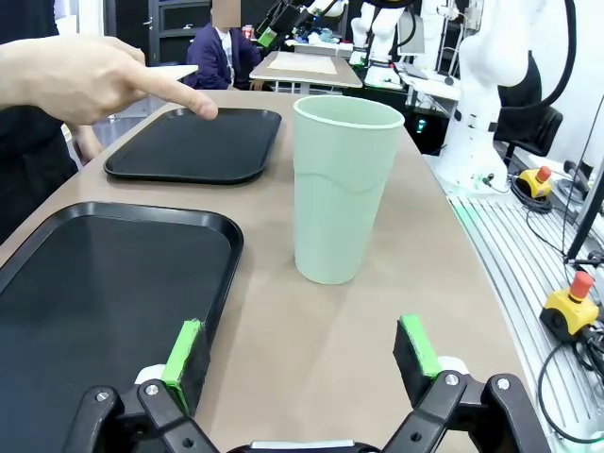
Please work out how wide the tall pale mint-green tumbler is.
(a) 3.7 cm
(b) 13.7 cm
(c) 7.1 cm
(d) 26.6 cm
(c)
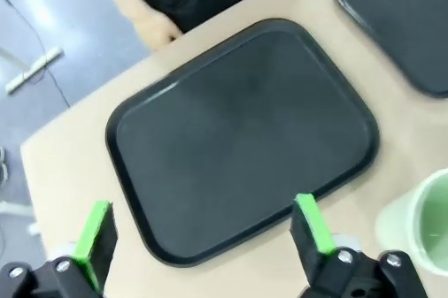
Please work out how wide the tray @ <258, 123> is.
(a) 34.3 cm
(b) 73.9 cm
(c) 15.9 cm
(a)
